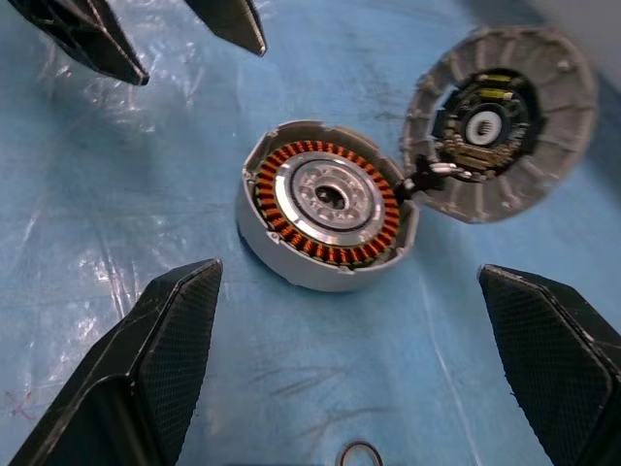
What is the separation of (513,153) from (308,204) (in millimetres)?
92

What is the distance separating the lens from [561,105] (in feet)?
0.48

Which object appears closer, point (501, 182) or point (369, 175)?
point (501, 182)

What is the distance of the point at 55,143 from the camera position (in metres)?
0.20

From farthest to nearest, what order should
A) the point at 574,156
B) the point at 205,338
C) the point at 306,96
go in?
the point at 306,96, the point at 574,156, the point at 205,338

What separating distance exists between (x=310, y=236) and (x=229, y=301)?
4.8cm

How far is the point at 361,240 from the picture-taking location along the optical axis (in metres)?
0.18

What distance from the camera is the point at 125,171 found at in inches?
7.95

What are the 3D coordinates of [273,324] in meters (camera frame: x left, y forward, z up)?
(0.015, 0.177, -0.041)

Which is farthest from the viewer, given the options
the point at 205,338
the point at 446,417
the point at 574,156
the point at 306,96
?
the point at 306,96

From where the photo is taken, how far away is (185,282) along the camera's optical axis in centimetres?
8.4

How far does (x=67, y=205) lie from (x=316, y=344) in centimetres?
13.6

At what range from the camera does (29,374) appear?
14.2cm

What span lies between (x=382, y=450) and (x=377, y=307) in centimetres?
6.5

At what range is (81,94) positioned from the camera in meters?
0.22

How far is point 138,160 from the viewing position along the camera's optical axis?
0.21 meters

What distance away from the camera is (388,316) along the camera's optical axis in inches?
7.77

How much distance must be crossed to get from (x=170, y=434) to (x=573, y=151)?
6.35 inches

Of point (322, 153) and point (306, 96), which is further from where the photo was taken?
point (306, 96)

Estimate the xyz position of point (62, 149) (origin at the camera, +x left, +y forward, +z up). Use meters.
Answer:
(0.128, 0.198, 0.045)

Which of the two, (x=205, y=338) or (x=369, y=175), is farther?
(x=369, y=175)

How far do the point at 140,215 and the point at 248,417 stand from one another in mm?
108

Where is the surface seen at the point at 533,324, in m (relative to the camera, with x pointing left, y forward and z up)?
(-0.048, 0.080, -0.019)
